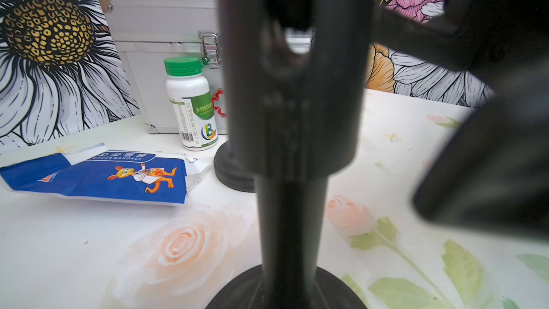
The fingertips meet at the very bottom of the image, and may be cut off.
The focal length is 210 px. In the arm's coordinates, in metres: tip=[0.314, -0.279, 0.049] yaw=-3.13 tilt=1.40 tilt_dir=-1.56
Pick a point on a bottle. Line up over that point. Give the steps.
Bottle: at (188, 88)
Going straight down, the gripper lands at: (290, 293)
Offset right in the picture ≈ -0.125 m
Offset up in the picture ≈ 0.217 m
Picture right, in the arm's axes = (cos(yaw), sin(yaw)) = (cos(-3.13), sin(-3.13)) = (-1.000, -0.012)
Picture up, in the arm's axes = (-sin(yaw), cos(yaw)) = (0.012, -1.000)
Move = offset right * picture right + offset up * picture up = -0.125 * (-1.000, -0.012) + 0.217 * (0.012, -1.000) = (0.128, -0.215) m
New position = tip + move = (0.314, -0.279) + (0.128, -0.215) = (0.442, -0.494) m
Distance to move = sqrt(0.128^2 + (-0.215)^2) = 0.250 m
Lined up already (within 0.02 m)? 0.250 >= 0.02, so no
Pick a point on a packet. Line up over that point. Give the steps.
Packet: at (97, 173)
Going straight down, the gripper lands at: (290, 293)
Offset right in the picture ≈ -0.181 m
Offset up in the picture ≈ 0.111 m
Picture right, in the arm's axes = (cos(yaw), sin(yaw)) = (cos(-3.13), sin(-3.13)) = (-1.000, -0.012)
Picture up, in the arm's axes = (-sin(yaw), cos(yaw)) = (0.012, -1.000)
Move = offset right * picture right + offset up * picture up = -0.181 * (-1.000, -0.012) + 0.111 * (0.012, -1.000) = (0.182, -0.109) m
New position = tip + move = (0.314, -0.279) + (0.182, -0.109) = (0.496, -0.388) m
Distance to move = sqrt(0.182^2 + (-0.109)^2) = 0.212 m
Lined up already (within 0.02 m)? 0.212 >= 0.02, so no
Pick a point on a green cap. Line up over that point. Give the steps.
Green cap: at (180, 66)
Going straight down, the gripper lands at: (290, 293)
Offset right in the picture ≈ -0.133 m
Offset up in the picture ≈ 0.226 m
Picture right, in the arm's axes = (cos(yaw), sin(yaw)) = (cos(-3.13), sin(-3.13)) = (-1.000, -0.012)
Picture up, in the arm's axes = (-sin(yaw), cos(yaw)) = (0.012, -1.000)
Move = offset right * picture right + offset up * picture up = -0.133 * (-1.000, -0.012) + 0.226 * (0.012, -1.000) = (0.136, -0.224) m
New position = tip + move = (0.314, -0.279) + (0.136, -0.224) = (0.450, -0.503) m
Distance to move = sqrt(0.136^2 + (-0.224)^2) = 0.262 m
Lined up already (within 0.02 m)? 0.262 >= 0.02, so no
